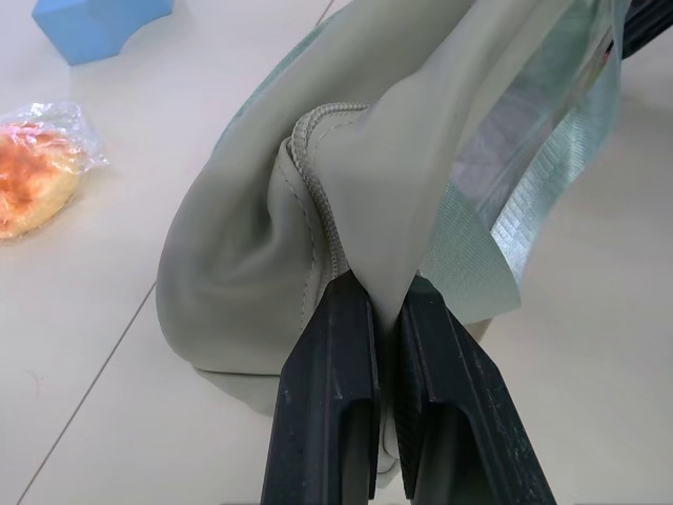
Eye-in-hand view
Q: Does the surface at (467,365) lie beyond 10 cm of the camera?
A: no
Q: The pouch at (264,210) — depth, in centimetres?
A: 9.6 cm
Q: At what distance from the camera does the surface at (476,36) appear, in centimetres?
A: 8.5 cm
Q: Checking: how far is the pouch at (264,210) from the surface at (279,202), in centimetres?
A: 0.7 cm
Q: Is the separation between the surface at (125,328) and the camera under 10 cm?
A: no
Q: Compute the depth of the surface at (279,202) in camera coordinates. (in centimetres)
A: 9.0 cm
